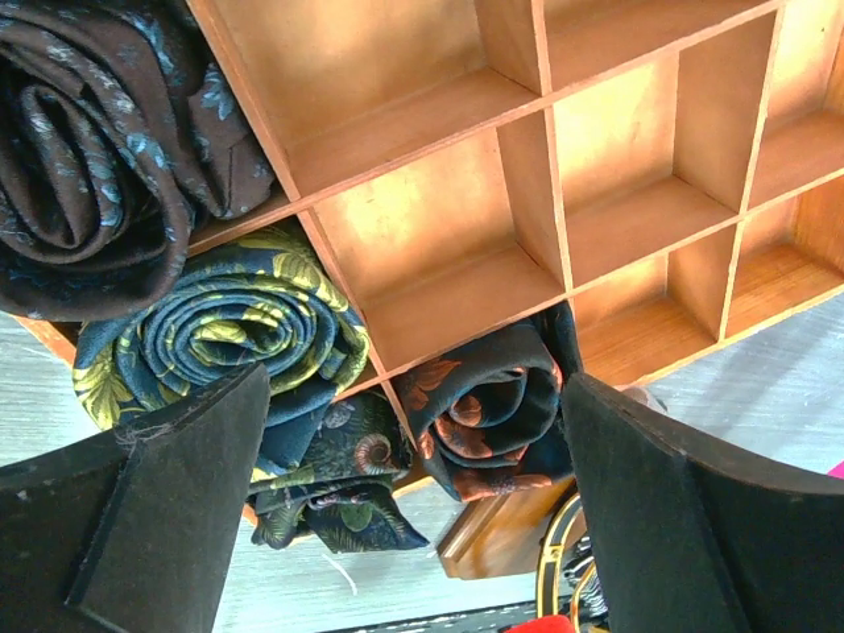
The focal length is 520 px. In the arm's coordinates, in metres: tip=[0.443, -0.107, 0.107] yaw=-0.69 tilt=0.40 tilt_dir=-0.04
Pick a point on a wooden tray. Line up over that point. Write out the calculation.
Wooden tray: at (488, 161)
Spot straight below the gripper: (347, 233)
Offset right in the picture ≈ 0.062 m
Offset up in the picture ≈ 0.025 m
Picture right, in the arm's axes = (cos(yaw), sin(yaw)) = (cos(-0.69), sin(-0.69)) = (0.771, -0.637)
Picture up, in the arm's axes = (-sin(yaw), cos(yaw)) = (0.637, 0.771)
Move = offset right × picture right + offset up × picture up = 0.062 × (0.771, -0.637) + 0.025 × (0.637, 0.771) = (0.064, -0.020) m
New position = tip + move = (0.443, -0.107) + (0.064, -0.020) = (0.507, -0.127) m
Distance to move = √(0.064² + (-0.020)²) = 0.067 m
Lined up before moving (within 0.02 m)? 0.067 ≥ 0.02, so no
